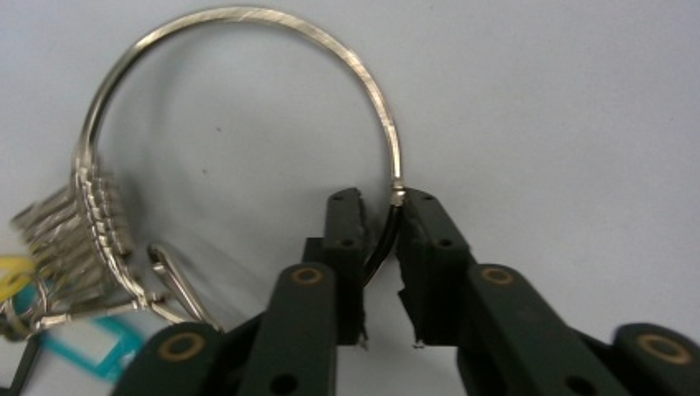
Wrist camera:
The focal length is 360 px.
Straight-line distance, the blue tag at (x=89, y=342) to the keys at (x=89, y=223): 5.3 centimetres.
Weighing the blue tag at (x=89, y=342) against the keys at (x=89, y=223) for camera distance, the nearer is the keys.
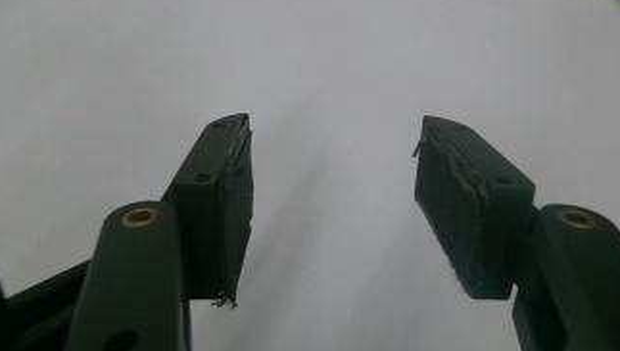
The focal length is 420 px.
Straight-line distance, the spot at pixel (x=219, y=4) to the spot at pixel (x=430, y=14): 9.8 centimetres.
